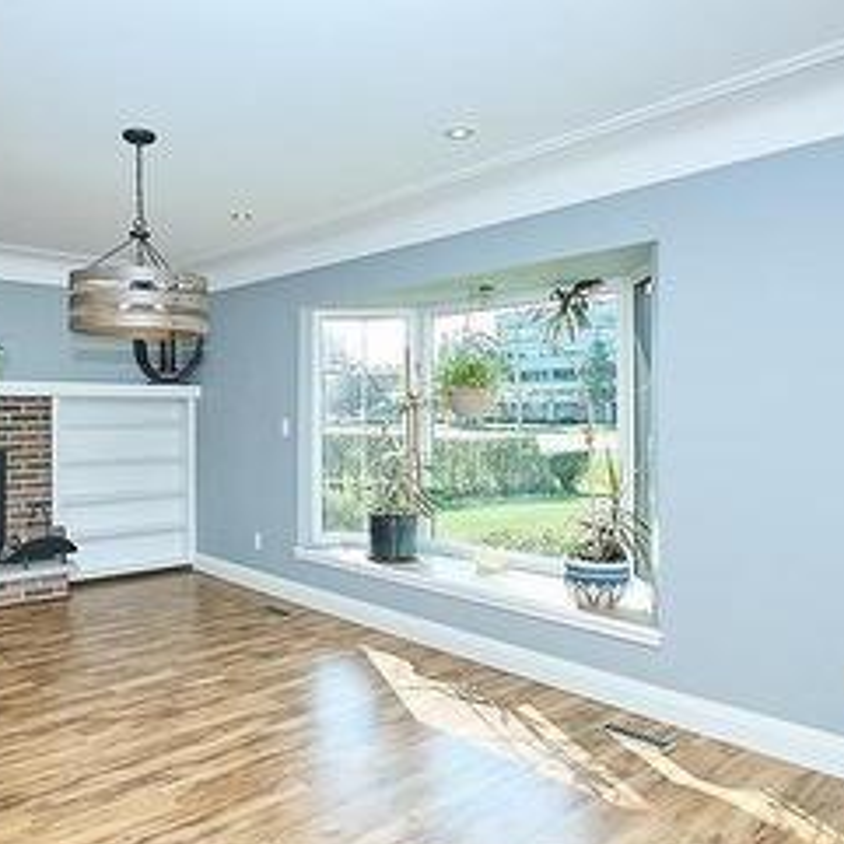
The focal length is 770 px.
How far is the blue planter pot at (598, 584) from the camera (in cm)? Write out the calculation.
Opposite edges: (563, 577), (633, 577)
Real span ~ 34.6 cm
Span in the image = 633 - 563 = 70 px
Distance from the camera = focal length * real span / span in the image = 770 * 34.6 / 70 = 380.6 cm
